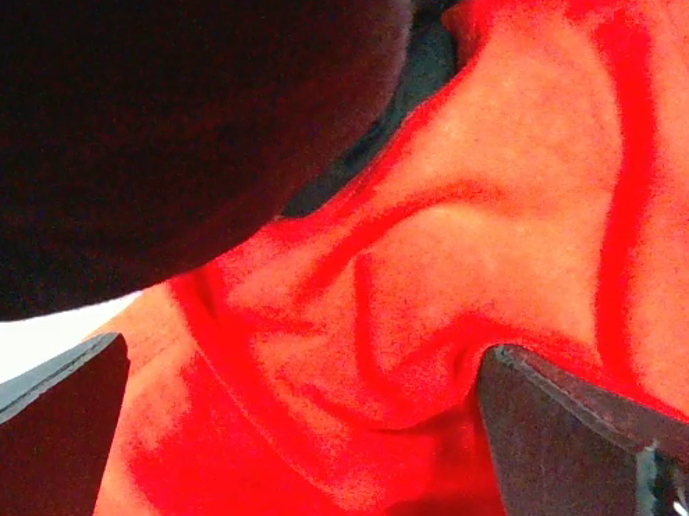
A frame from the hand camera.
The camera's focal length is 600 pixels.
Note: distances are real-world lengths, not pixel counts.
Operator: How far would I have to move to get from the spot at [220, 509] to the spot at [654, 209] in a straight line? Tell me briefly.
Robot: It's about 15.5 centimetres.
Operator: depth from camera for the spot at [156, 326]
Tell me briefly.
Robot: Close to 17.9 centimetres.
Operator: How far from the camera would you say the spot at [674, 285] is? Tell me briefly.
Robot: The spot at [674, 285] sits about 18.0 centimetres away.
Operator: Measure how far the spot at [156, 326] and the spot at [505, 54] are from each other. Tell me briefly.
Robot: About 14.6 centimetres apart.
